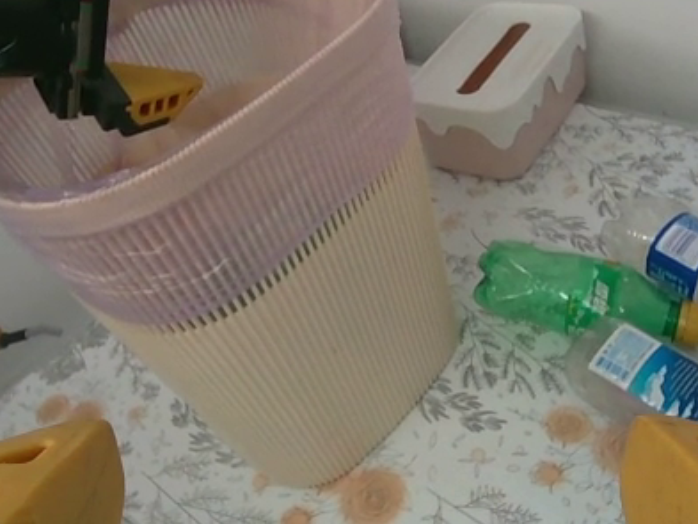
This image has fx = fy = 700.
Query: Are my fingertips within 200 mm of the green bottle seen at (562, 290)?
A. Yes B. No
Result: B
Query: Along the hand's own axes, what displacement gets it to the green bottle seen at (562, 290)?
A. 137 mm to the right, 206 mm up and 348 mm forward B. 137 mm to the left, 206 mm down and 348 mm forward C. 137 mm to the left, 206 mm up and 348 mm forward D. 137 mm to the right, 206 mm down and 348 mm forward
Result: D
